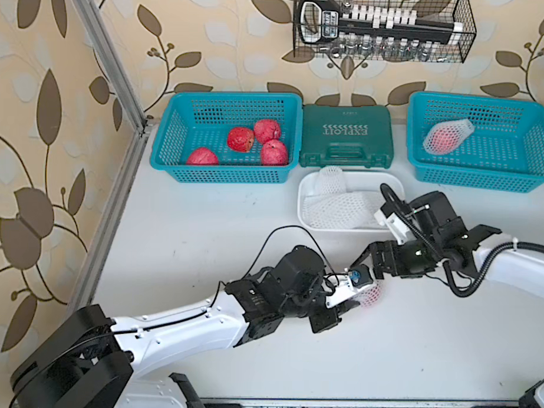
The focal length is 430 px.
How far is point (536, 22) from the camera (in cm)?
102.3
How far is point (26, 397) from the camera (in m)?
0.436
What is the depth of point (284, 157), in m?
1.082
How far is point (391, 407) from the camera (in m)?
0.781
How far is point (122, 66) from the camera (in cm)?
113.0
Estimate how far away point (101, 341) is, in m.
0.475
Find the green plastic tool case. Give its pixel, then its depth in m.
(332, 135), 1.140 m
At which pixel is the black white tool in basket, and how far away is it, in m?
(355, 28), 0.859 m
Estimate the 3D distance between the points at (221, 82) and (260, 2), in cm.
26.7
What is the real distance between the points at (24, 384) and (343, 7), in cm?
72.7
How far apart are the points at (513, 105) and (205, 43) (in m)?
0.810
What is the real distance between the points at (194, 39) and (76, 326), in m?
0.776
